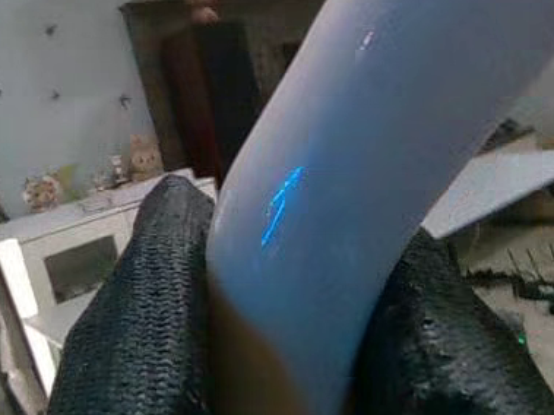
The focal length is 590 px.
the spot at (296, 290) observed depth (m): 0.068
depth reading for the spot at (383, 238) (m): 0.068
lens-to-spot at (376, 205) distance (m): 0.066
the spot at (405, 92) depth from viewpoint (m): 0.064
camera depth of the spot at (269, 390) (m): 0.073
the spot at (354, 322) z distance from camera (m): 0.070
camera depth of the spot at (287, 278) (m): 0.068
